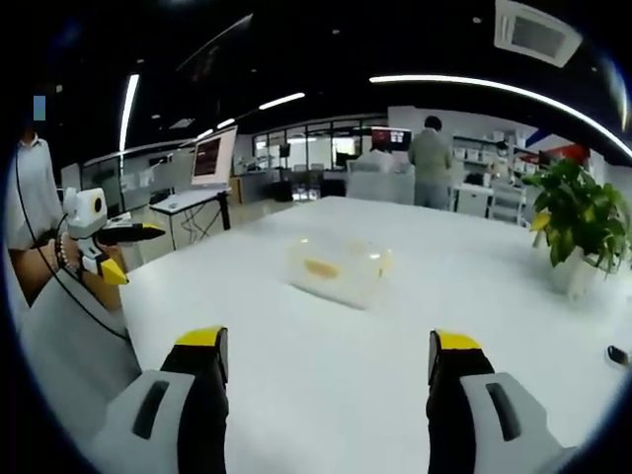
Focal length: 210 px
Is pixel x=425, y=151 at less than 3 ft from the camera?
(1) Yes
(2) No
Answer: (2)
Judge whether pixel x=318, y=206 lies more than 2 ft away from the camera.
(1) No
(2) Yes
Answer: (2)
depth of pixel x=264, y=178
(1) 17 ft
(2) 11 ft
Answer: (1)
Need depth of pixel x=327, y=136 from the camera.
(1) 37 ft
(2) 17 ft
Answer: (2)
